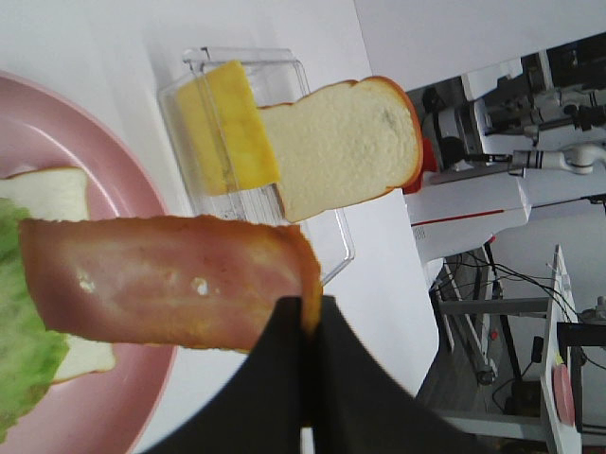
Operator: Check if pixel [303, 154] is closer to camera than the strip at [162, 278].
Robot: Nope.
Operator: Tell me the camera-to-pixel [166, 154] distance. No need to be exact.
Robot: Approx. 332 mm.
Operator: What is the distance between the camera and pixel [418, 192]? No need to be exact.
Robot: Approx. 1882 mm.
